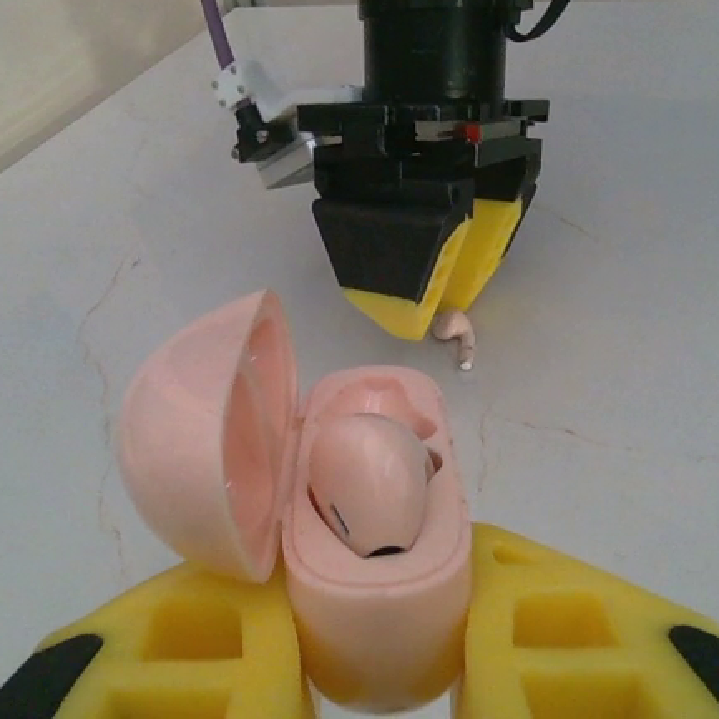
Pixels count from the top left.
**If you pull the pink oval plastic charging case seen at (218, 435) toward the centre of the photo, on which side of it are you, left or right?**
right

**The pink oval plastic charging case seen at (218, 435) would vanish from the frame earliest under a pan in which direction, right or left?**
right

